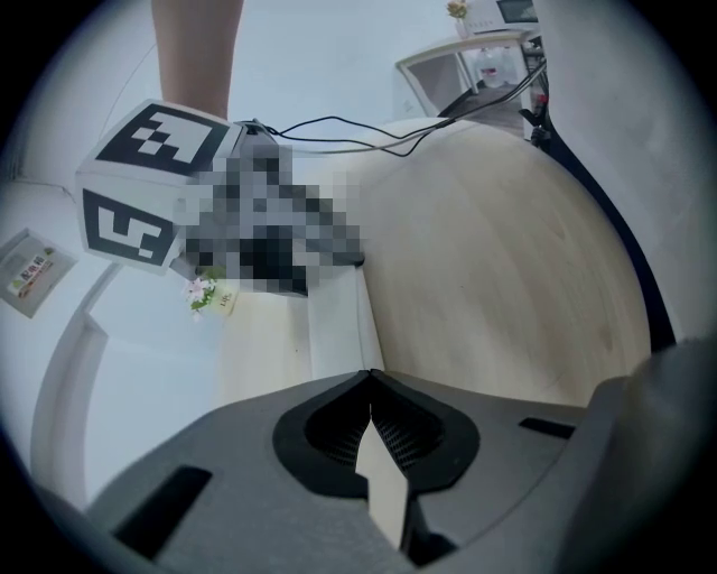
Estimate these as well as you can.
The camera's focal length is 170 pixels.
**From where this photo was taken, how far away is the spot at pixel (x=482, y=252)?
1: 0.17 m
2: 0.11 m
3: 0.07 m**
2

**The spot at pixel (x=458, y=173) is how far from the spot at pixel (x=517, y=241)?
1: 0.20 m
2: 0.10 m**
2

**If I'm looking through this camera, how far away is the spot at pixel (x=476, y=342)?
1: 0.19 m
2: 0.09 m
3: 0.02 m
4: 0.05 m**
2

**Depth ordering question: the spot at pixel (x=455, y=251) in front of the spot at pixel (x=466, y=368) relative to the camera?
1: No
2: Yes**
1

**The spot at pixel (x=466, y=320) and the spot at pixel (x=458, y=173): which of them is farther from the lens?
1: the spot at pixel (x=458, y=173)
2: the spot at pixel (x=466, y=320)**
1

**Not the pixel distance, the real one: how far is the spot at pixel (x=466, y=320) from the spot at pixel (x=466, y=368)?
1: 0.05 m
2: 0.02 m
3: 0.03 m
4: 0.01 m**
3

**Now find how far the spot at pixel (x=455, y=251) is from the spot at pixel (x=482, y=252). I need it in m. Round it.**
0.02 m

**Looking at this photo, what's the depth of the spot at pixel (x=517, y=241)?
1: 0.16 m
2: 0.29 m
3: 0.09 m
4: 0.05 m**
3

